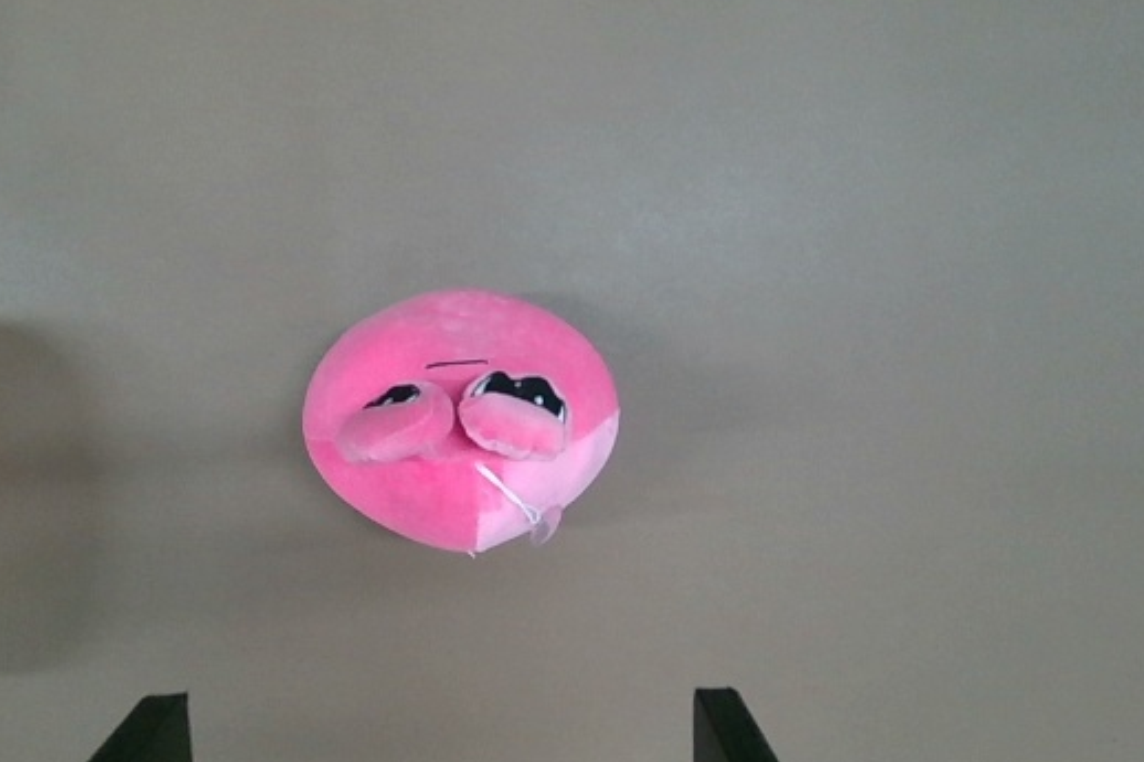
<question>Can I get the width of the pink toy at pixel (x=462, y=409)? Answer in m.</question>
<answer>0.171 m.</answer>
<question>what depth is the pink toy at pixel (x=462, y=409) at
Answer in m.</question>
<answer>0.426 m.</answer>
